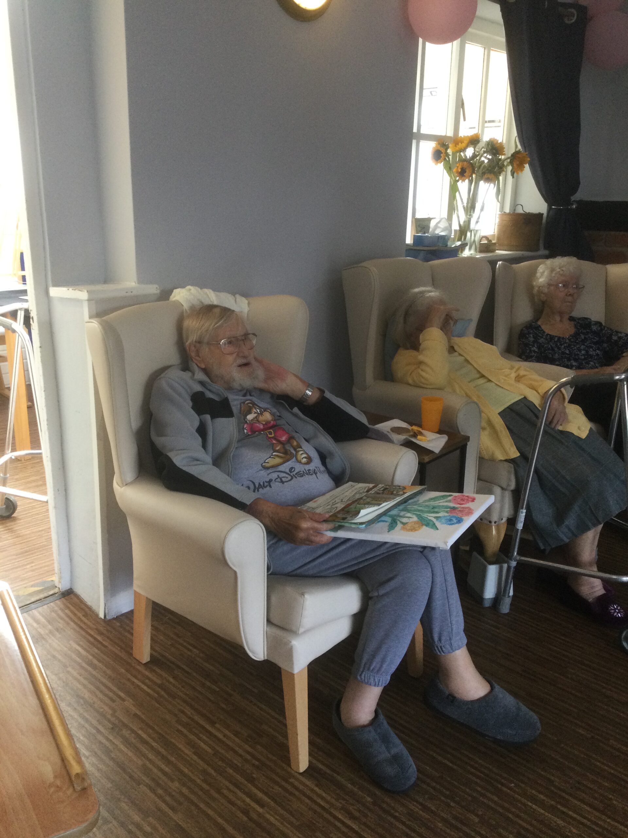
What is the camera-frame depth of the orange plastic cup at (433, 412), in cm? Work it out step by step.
Edge pixels: (433, 396), (430, 431)
True size parallel to the image plane ≈ 11.3 cm
Apparent size = √((433 − 430)² + (431 − 396)²) = 35 px
Focal length ≈ 690 px
Depth = focal length × true size ÷ apparent size = 690 × 11.3 ÷ 35 = 222.8 cm
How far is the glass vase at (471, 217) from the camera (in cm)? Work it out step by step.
Edge pixels: (480, 181), (462, 254)
True size parallel to the image plane ≈ 40.8 cm
Apparent size = √((480 − 462)² + (254 − 181)²) = 75 px
Depth = focal length × true size ÷ apparent size = 690 × 40.8 ÷ 75 = 375.4 cm
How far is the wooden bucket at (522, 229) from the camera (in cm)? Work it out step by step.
Edge pixels: (496, 231), (541, 231)
True size parallel to the image plane ≈ 25.0 cm
Apparent size = 541 − 496 = 45 px
Depth = focal length × true size ÷ apparent size = 690 × 25.0 ÷ 45 = 383.3 cm
